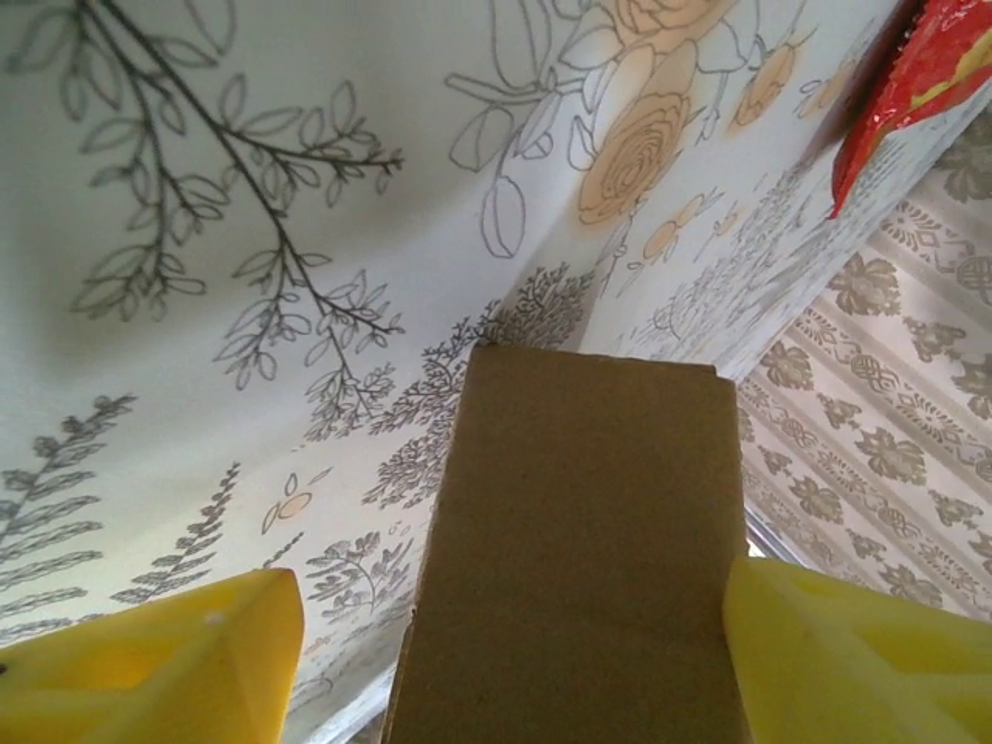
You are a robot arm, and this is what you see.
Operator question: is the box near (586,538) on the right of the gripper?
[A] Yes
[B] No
[A]
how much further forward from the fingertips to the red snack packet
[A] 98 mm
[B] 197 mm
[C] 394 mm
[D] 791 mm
[A]
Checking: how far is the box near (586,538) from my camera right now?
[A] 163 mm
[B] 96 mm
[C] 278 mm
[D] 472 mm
[B]
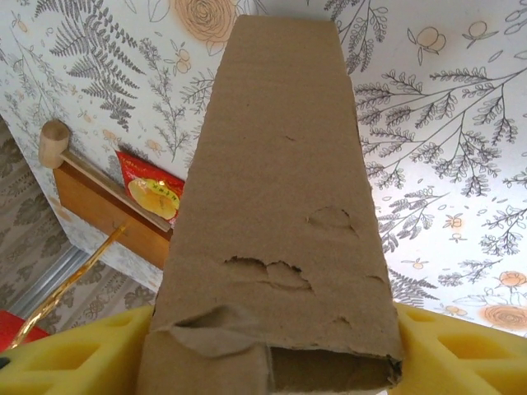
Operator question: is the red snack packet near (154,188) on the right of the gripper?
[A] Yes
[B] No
[B]
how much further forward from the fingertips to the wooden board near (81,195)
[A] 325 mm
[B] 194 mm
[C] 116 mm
[A]
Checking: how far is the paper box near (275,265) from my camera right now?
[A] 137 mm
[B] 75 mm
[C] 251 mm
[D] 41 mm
[B]
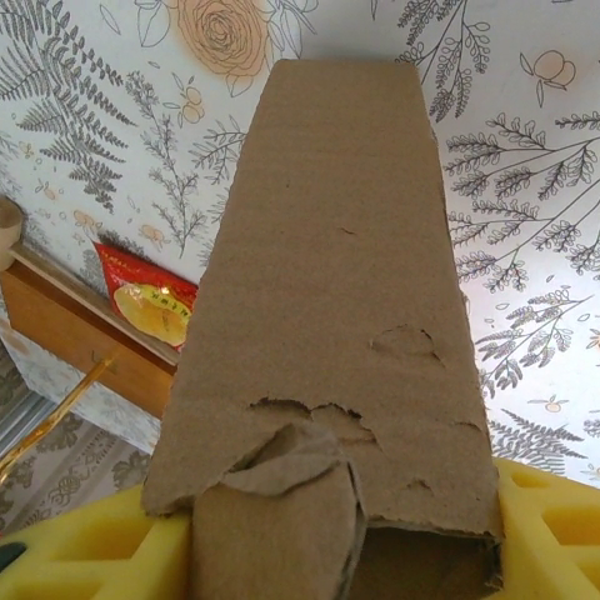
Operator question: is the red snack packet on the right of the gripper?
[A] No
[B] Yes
[A]
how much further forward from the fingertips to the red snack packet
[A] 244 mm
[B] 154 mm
[A]
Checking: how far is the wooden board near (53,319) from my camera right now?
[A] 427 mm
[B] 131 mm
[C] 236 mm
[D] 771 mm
[A]
